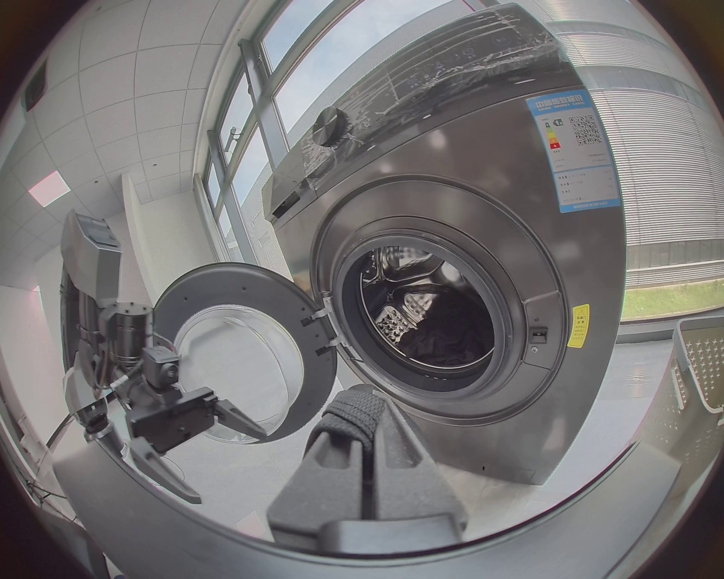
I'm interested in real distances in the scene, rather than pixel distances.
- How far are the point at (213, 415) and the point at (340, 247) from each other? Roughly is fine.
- 0.31 meters
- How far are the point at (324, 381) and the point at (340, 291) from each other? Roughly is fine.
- 0.23 meters
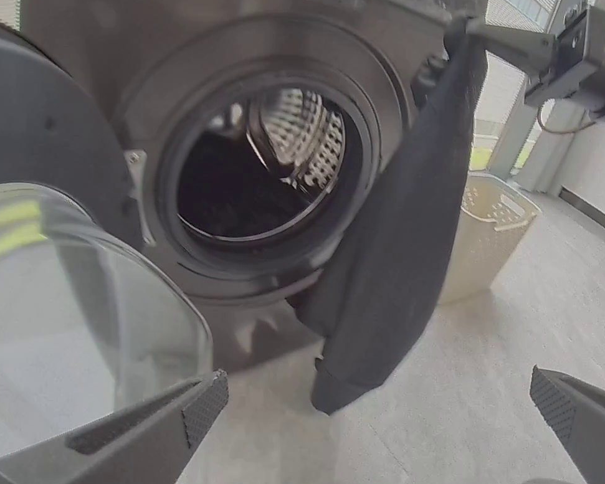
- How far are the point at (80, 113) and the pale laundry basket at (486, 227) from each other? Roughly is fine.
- 0.84 meters
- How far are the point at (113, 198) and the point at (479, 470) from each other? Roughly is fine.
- 0.83 meters
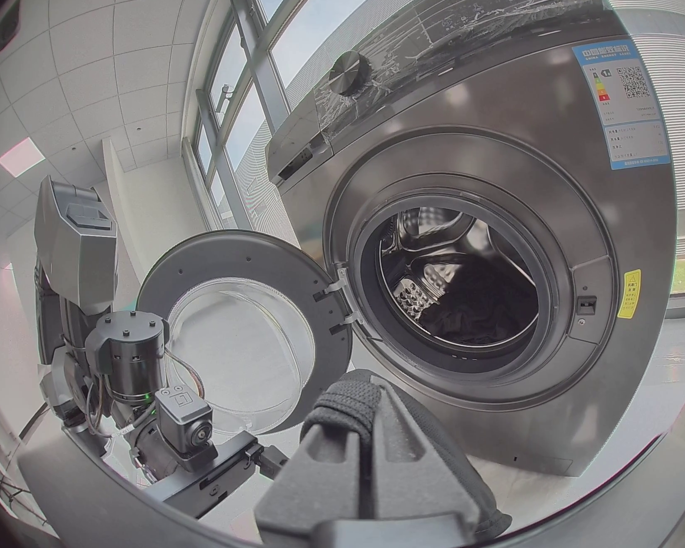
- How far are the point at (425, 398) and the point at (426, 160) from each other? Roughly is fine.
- 0.45 meters
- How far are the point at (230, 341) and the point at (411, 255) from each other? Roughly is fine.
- 0.53 meters
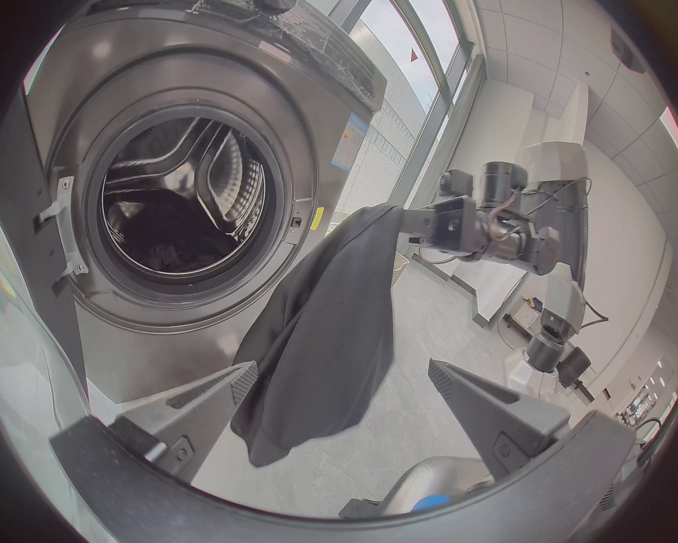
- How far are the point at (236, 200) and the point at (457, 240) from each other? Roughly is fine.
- 0.62 meters
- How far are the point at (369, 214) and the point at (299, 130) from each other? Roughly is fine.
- 0.21 meters
